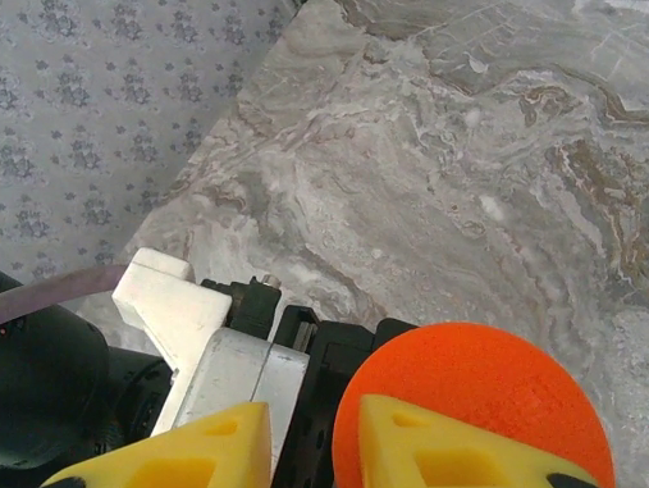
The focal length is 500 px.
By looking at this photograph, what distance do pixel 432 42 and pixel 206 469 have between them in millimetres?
603

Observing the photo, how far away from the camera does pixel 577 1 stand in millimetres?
515

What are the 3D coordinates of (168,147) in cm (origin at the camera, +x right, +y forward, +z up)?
(-24.0, 75.8, 14.8)

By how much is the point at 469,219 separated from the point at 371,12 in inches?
14.45

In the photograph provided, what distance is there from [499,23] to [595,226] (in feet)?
0.90

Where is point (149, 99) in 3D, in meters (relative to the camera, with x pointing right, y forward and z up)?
(-0.253, 0.708, 0.209)

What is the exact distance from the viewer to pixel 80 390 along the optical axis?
169mm

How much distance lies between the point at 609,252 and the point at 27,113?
25.59 inches

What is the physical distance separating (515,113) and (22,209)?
60.6 cm

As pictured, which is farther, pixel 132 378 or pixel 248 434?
pixel 132 378

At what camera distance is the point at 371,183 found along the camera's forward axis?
535 mm

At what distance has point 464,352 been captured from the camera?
0.332 feet

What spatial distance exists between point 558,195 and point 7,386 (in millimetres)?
420

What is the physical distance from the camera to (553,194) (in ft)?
1.43

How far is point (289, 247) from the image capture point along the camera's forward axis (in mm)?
548

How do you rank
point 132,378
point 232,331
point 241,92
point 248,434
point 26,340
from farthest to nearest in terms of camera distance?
1. point 241,92
2. point 132,378
3. point 26,340
4. point 232,331
5. point 248,434

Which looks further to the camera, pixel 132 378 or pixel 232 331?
pixel 132 378

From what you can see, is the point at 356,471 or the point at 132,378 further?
the point at 132,378

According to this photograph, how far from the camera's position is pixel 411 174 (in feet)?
1.69

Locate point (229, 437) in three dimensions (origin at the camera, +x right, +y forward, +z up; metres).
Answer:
(-0.014, 0.075, -0.029)

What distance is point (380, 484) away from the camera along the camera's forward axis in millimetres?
74

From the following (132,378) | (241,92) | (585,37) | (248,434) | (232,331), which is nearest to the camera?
(248,434)

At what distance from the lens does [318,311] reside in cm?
49.4
